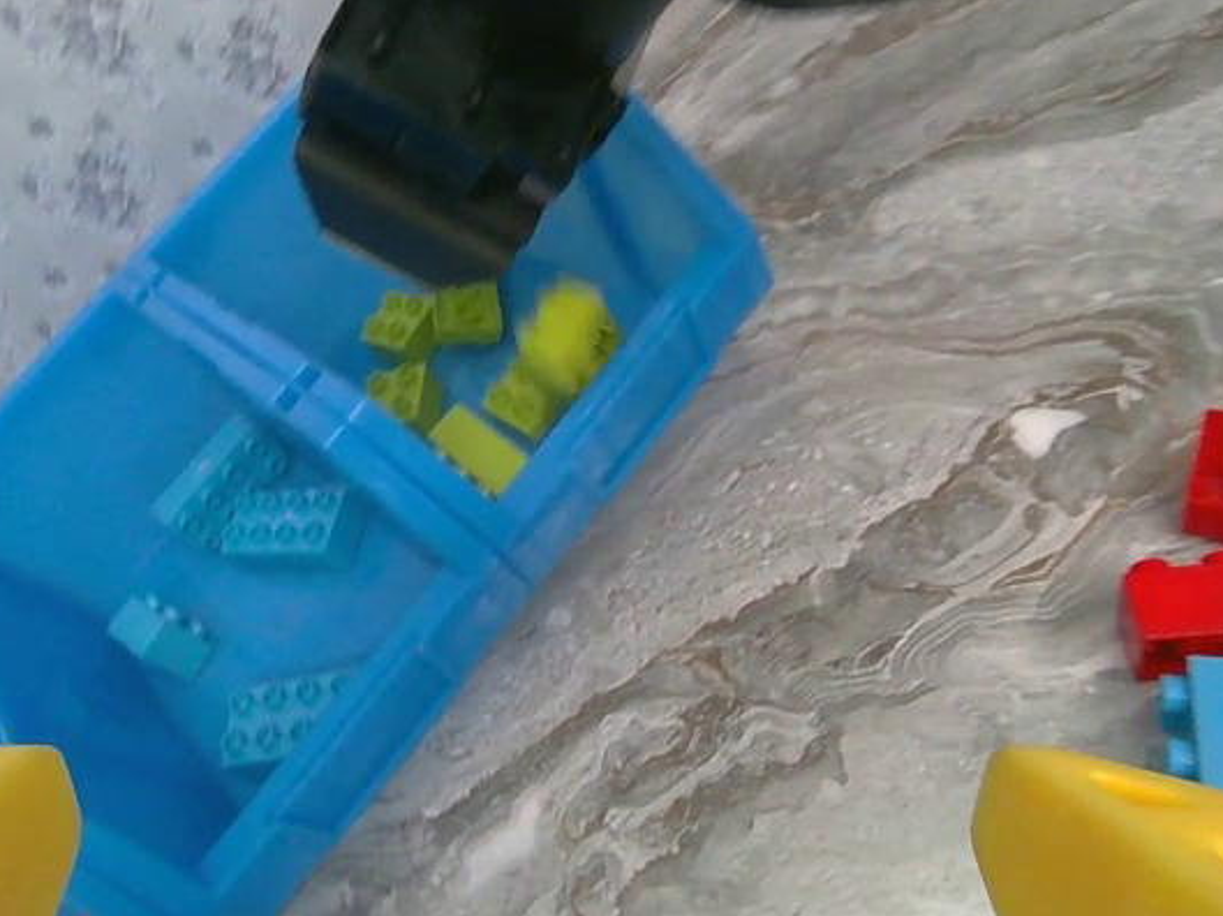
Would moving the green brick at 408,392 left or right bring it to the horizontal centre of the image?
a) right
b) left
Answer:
a
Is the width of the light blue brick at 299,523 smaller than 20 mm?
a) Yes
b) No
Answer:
b
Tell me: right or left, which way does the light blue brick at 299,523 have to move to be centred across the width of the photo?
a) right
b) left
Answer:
a
